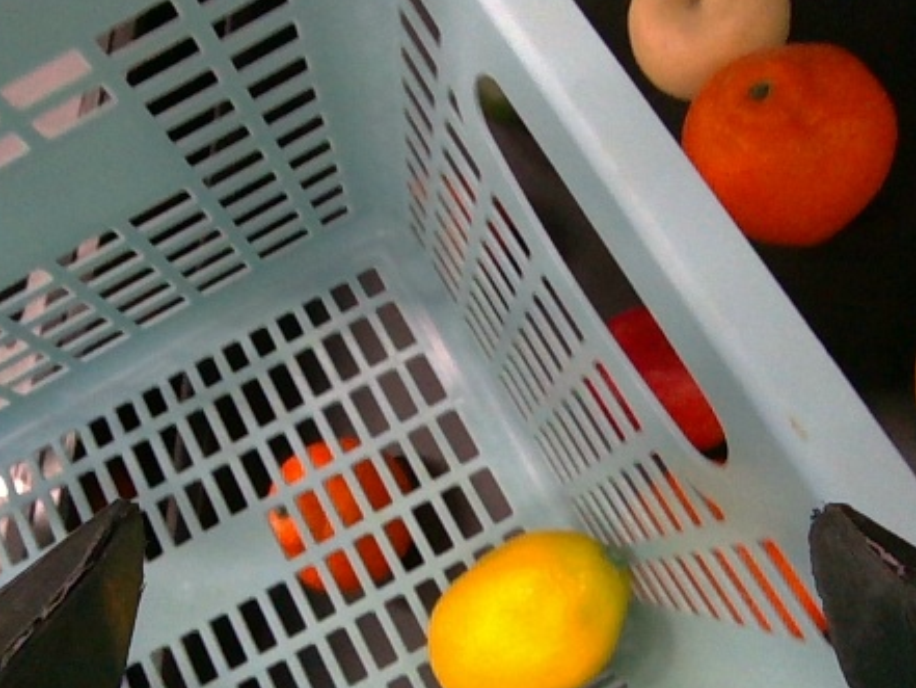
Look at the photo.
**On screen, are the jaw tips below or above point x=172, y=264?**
Below.

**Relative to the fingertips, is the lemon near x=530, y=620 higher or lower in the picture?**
Lower.

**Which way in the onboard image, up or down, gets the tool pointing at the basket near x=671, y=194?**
Up.

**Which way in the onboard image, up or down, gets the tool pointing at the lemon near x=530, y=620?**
Down.

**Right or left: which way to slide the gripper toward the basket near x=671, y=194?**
Right.

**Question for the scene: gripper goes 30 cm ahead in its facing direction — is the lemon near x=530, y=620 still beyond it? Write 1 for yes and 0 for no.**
0

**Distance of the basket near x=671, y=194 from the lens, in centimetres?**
Roughly 15.8 cm.

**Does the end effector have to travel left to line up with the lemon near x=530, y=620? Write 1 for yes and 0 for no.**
0

